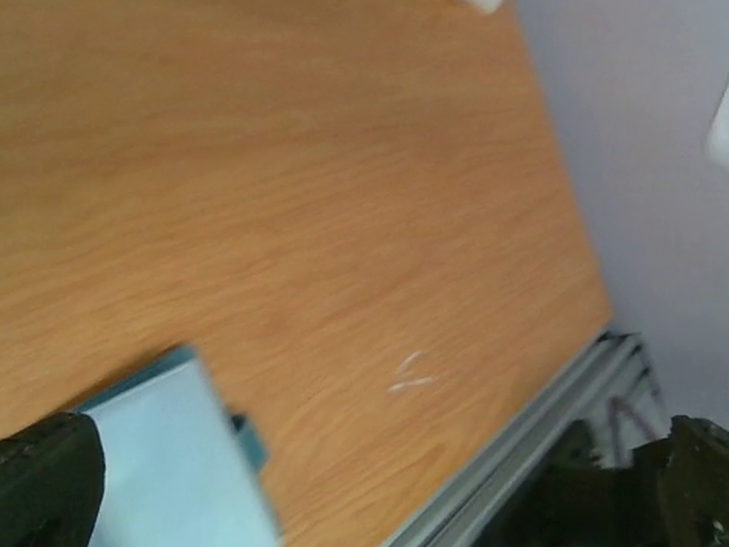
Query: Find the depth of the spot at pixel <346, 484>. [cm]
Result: 34.5 cm
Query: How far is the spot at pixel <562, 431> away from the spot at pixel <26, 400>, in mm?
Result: 437 mm
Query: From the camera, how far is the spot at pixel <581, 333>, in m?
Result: 0.613 m
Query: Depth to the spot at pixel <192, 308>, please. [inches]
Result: 11.6 in
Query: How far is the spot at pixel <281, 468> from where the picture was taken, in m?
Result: 0.315 m
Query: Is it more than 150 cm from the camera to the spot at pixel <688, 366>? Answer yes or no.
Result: No
